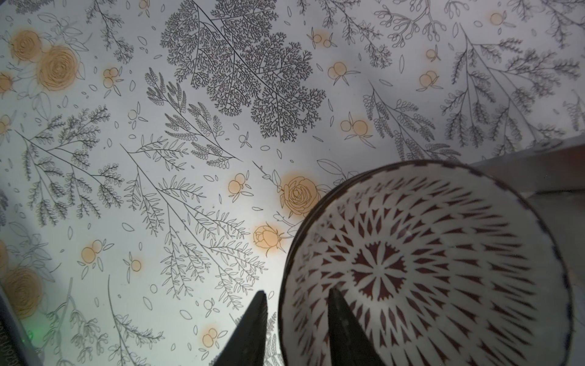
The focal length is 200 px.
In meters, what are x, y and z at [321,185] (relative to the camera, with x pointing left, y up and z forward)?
(-0.020, -0.001, 0.157)

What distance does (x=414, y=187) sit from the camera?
0.10 metres

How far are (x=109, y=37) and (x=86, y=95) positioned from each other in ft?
0.17

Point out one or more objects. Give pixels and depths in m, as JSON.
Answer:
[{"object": "maroon-and-white patterned bowl", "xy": [443, 253], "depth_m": 0.116}]

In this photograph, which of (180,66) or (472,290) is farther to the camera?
(180,66)

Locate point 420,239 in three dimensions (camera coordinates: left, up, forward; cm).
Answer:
(-7.3, -3.0, 12.0)

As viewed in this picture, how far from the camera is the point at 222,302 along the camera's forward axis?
15.5 centimetres

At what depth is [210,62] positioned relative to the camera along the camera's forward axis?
173 mm

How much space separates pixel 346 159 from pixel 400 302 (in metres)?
0.09

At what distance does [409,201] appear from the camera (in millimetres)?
110

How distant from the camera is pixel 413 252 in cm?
12.3

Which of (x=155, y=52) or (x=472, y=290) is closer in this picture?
(x=472, y=290)

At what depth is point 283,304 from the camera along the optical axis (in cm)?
7.8

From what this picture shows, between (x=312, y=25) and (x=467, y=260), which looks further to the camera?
(x=312, y=25)

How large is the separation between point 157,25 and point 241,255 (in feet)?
0.65

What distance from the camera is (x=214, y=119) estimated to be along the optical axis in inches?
6.63

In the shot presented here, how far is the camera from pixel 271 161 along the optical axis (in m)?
0.16

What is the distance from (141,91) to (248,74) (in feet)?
0.31
